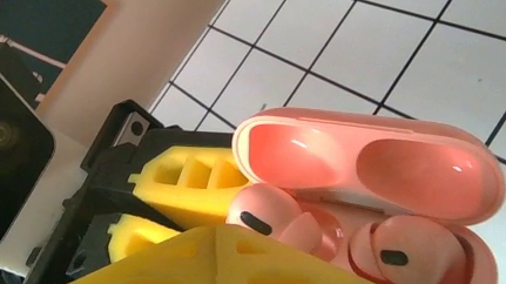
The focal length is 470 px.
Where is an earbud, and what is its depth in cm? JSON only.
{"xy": [409, 251], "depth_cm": 9.3}
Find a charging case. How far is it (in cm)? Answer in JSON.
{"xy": [356, 169], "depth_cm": 10.5}
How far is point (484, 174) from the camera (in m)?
0.094
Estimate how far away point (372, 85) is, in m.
0.465
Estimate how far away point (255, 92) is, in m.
0.563
